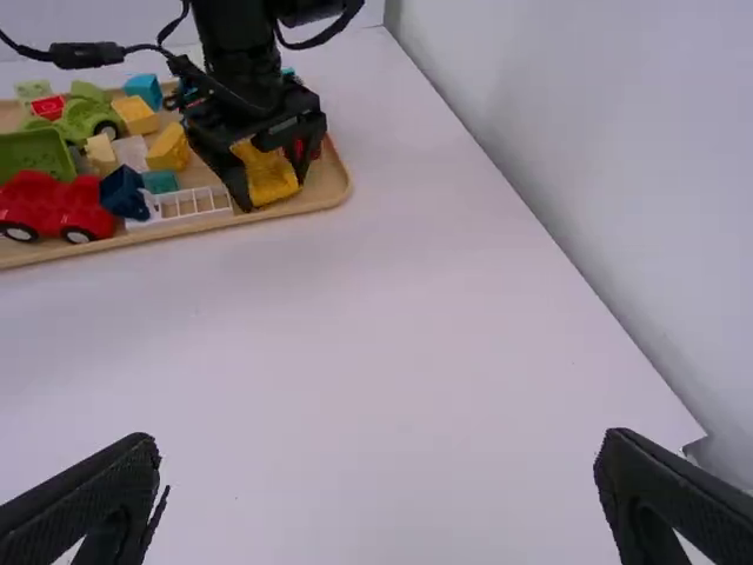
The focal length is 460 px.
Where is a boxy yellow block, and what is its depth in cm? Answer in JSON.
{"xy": [142, 123], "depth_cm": 51.2}
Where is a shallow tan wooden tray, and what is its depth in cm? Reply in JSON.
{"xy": [325, 191], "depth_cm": 48.7}
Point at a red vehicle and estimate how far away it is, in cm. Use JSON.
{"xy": [40, 206], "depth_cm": 39.8}
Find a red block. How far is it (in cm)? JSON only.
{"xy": [51, 106], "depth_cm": 50.8}
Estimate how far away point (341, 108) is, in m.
0.592
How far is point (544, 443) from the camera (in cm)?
33.9
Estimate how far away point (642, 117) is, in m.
0.375
